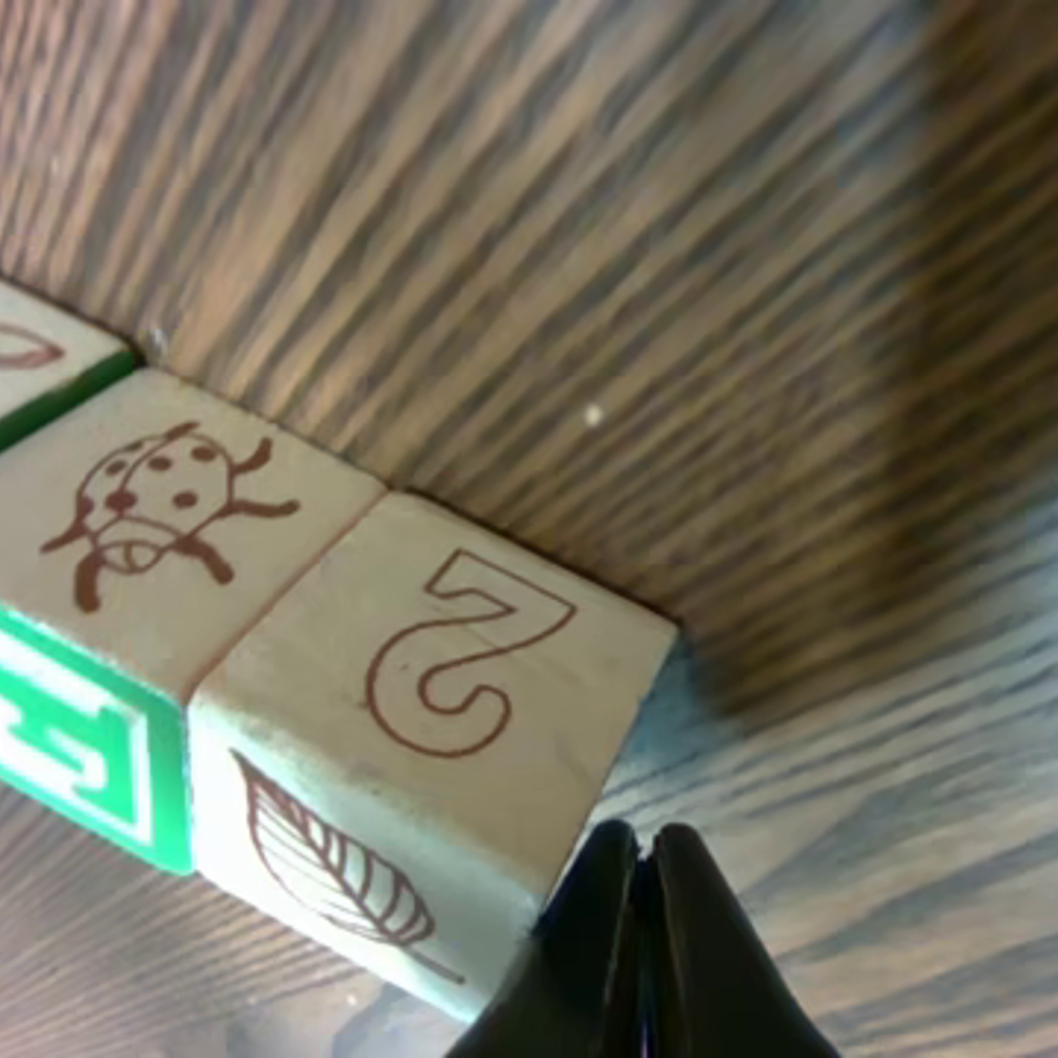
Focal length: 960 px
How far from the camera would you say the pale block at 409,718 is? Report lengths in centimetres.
around 7.6 cm
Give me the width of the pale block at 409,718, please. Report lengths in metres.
around 0.031 m
